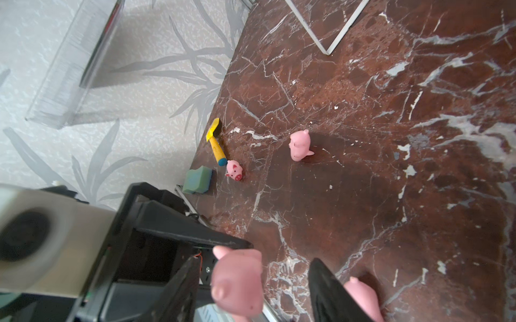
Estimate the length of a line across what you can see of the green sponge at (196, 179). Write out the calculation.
Actual size ≈ 6.6 cm
Endpoints: (194, 191), (200, 166)
Apparent size = √((200 − 194)² + (191 − 166)²) = 26 px
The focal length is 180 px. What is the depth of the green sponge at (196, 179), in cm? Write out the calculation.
Distance = focal length × actual size / apparent size = 180 × 6.6 / 26 = 45.7 cm
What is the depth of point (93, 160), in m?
0.557
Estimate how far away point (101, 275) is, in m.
0.115
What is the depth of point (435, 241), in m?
0.159
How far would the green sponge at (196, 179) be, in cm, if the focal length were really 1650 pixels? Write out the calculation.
Distance = focal length × actual size / apparent size = 1650 × 6.6 / 26 = 418.8 cm
